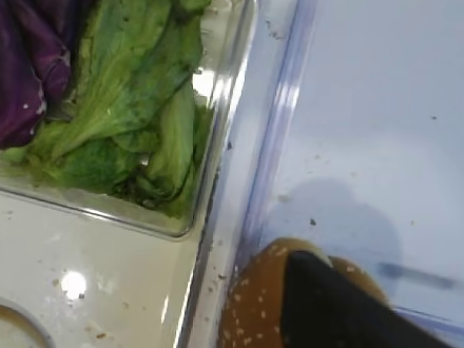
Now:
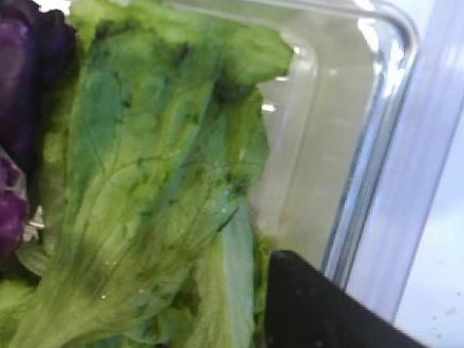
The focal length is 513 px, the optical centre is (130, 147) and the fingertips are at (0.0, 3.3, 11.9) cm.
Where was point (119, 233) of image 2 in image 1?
[118, 82]
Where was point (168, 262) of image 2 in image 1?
[144, 101]
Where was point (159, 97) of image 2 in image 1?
[143, 14]
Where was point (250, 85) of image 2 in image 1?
[192, 12]
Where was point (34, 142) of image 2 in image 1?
[75, 44]
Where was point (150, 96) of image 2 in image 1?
[138, 13]
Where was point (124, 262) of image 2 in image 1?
[120, 96]
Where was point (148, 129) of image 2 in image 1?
[136, 32]
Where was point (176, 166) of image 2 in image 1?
[150, 47]
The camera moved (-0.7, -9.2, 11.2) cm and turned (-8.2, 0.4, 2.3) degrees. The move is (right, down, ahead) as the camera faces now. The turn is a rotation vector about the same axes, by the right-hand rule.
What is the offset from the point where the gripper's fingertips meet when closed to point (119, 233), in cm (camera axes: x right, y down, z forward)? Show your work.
Match in image 1: (118, 82)
Lens distortion: small
Without the rotation = (118, 82) rotated by (8.2, -0.4, -2.3) degrees = (110, 6)
Disparity in y = 6 − 233 = -227 px
Pixels from centre = 6 − 147 = -141 px
Depth = (focal length × move down − pixels from centre × move ahead) / disparity = (513 × (-9.2) − (-141) × 11.2) / (-227) = (-4719.6 − (-1579.2)) / (-227) = -3140.4 / (-227) = 13.8 cm
Right of the camera = (x − centre x) × depth / focal length = (119 − 130) × 13.8 / 513 = -0.3 cm
Down from the camera = (y − centre y) × depth / focal length = (233 − 147) × 13.8 / 513 = 2.3 cm
Offset = (right, down, depth) − fingertips = (-0.3, 2.3, 13.8) − (0.0, 3.3, 11.9) = (-0.3, -1.0, 1.9) cm
Between the fingers? no
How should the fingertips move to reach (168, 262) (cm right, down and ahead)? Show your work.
Match in image 1: (144, 101)
Lens distortion: small
Without the rotation = (144, 101) rotated by (8.2, -0.4, -2.3) degrees = (137, 25)
Disparity in y = 25 − 262 = -237 px
Pixels from centre = 25 − 147 = -122 px
Depth = (focal length × move down − pixels from centre × move ahead) / disparity = (513 × (-9.2) − (-122) × 11.2) / (-237) = (-4719.6 − (-1366.4)) / (-237) = -3353.2 / (-237) = 14.1 cm
Right of the camera = (x − centre x) × depth / focal length = (168 − 130) × 14.1 / 513 = 1.0 cm
Down from the camera = (y − centre y) × depth / focal length = (262 − 147) × 14.1 / 513 = 3.2 cm
Offset = (right, down, depth) − fingertips = (1.0, 3.2, 14.1) − (0.0, 3.3, 11.9) = (1.0, -0.1, 2.2) cm
Between the fingers? no
